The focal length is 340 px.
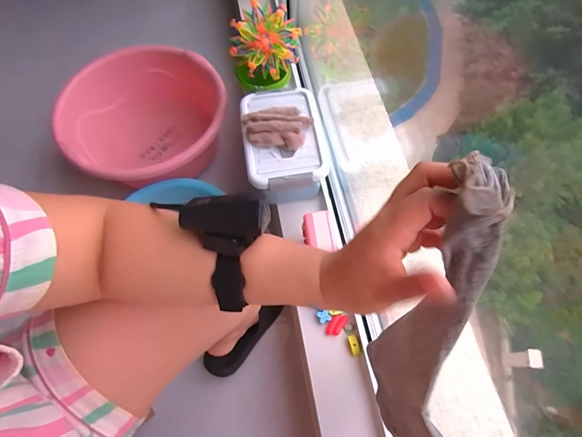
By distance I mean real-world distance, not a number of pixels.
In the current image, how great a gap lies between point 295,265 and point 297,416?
1010 mm

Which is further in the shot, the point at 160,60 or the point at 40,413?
the point at 160,60

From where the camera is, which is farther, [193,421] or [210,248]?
[193,421]

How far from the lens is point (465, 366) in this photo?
2.255ft

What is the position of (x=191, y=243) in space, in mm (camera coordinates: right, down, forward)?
(-84, 21, 289)

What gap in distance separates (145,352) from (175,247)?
152 mm

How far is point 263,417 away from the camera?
1.035 m

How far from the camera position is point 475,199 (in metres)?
0.189

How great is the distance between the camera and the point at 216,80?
1.082 meters

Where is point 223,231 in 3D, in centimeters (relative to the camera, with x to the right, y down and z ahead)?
(-5.4, 1.1, 27.3)

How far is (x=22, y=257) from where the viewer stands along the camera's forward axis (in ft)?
0.777

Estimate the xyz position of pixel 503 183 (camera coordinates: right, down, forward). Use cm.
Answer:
(13.0, -2.1, 19.9)

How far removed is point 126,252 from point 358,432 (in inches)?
21.35

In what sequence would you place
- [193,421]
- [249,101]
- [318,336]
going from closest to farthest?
[318,336], [249,101], [193,421]

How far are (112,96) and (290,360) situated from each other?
1037 millimetres

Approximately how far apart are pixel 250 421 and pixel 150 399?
68.2cm

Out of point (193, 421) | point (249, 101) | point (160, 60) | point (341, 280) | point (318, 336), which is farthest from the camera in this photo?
point (160, 60)

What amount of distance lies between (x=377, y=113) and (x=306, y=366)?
1.883 ft

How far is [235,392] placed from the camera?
1032mm

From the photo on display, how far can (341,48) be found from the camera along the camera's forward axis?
0.796 m

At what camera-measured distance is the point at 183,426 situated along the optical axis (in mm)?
903

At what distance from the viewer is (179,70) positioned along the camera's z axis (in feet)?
3.506
